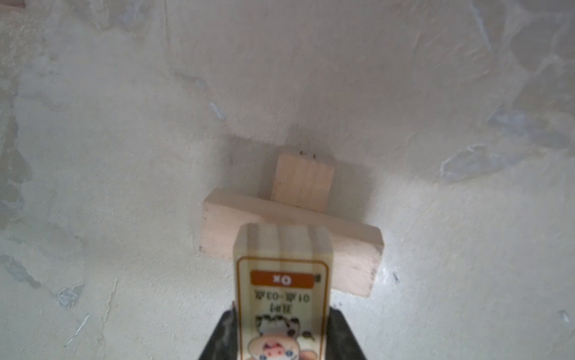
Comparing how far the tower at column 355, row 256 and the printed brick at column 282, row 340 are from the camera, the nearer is the printed brick.
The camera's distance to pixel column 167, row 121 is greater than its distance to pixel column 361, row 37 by 2.4 cm.
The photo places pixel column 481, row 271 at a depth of 14.2 cm.
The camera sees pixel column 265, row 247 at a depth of 8.4 cm.
